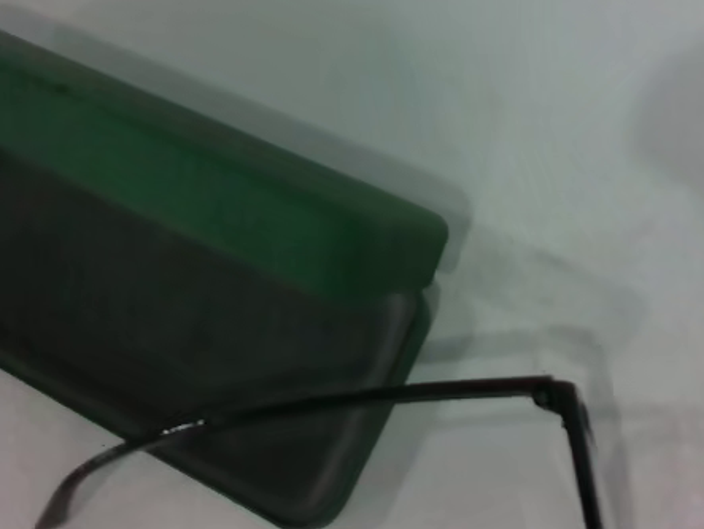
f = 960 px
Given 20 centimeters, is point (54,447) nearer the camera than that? nope
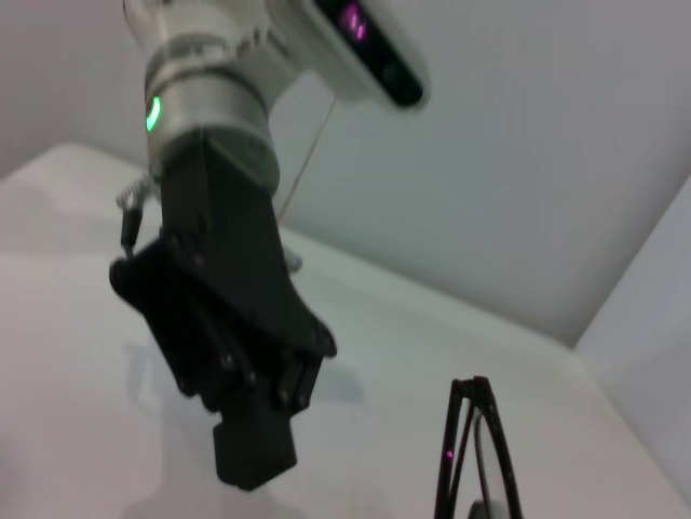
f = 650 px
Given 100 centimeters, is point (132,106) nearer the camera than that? yep
